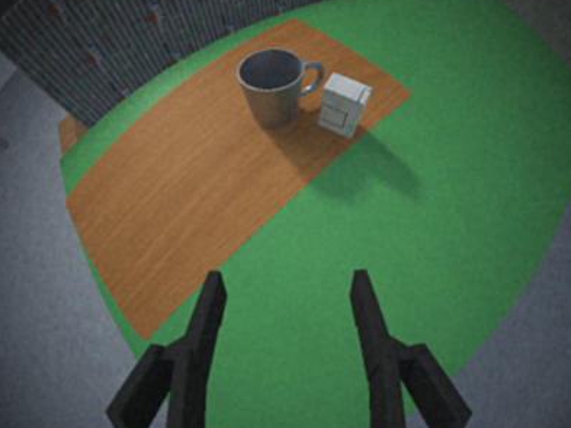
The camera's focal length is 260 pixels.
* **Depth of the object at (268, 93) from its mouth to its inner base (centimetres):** 8.7
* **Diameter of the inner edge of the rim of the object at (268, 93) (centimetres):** 7.5
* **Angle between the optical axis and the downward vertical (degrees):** 15
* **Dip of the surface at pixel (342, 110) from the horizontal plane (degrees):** 90
